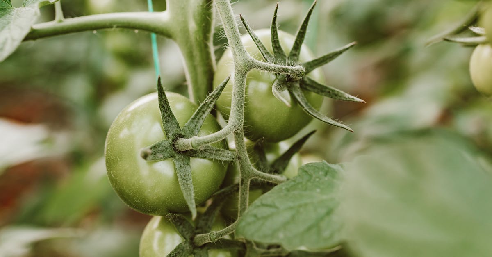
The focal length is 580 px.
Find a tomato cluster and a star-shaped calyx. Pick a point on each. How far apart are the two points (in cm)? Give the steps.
Tomato cluster: pixel (205, 171), depth ≈ 28.9 cm
Star-shaped calyx: pixel (185, 133), depth ≈ 27.5 cm
Offset across the image ≈ 2.1 cm
Depth offset = 28.9 - 27.5 = 1.4 cm
Total distance = √(offset across the image² + depth offset²) = √(2.1² + 1.4²) = 2.5 cm
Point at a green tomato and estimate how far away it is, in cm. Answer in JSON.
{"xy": [162, 173], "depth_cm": 28.2}
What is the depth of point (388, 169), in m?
0.196
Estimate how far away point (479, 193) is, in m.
0.197
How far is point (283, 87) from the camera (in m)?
0.298
